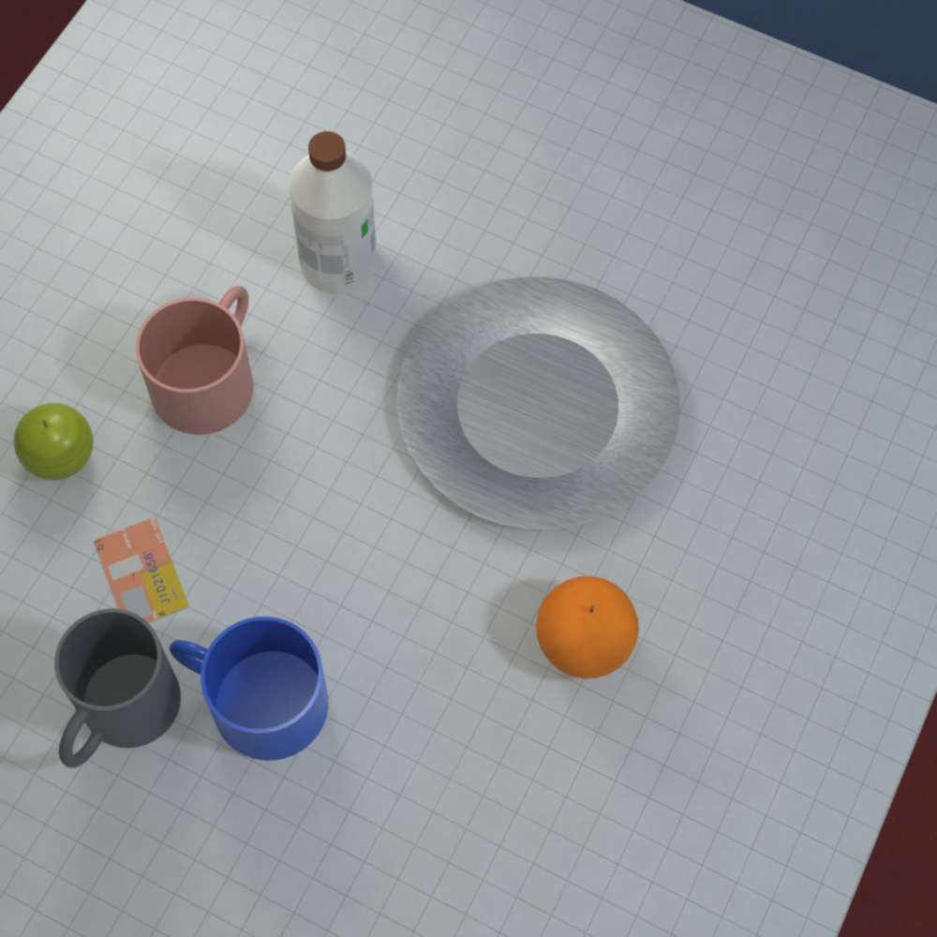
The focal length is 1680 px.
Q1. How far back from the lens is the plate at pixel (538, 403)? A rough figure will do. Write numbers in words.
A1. One hundred forty-five centimetres

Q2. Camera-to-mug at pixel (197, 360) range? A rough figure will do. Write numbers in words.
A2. One hundred forty-six centimetres

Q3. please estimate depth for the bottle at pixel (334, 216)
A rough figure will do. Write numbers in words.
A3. One hundred thirty-eight centimetres

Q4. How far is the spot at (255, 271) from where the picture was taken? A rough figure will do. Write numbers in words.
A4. One hundred fifty centimetres

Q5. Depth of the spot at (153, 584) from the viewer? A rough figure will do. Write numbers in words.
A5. One hundred thirty-eight centimetres

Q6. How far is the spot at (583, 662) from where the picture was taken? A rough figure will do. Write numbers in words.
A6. One hundred thirty centimetres

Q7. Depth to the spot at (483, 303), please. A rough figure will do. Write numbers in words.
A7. One hundred forty-eight centimetres

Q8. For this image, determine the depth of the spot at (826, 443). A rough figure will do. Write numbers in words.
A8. One hundred forty-four centimetres

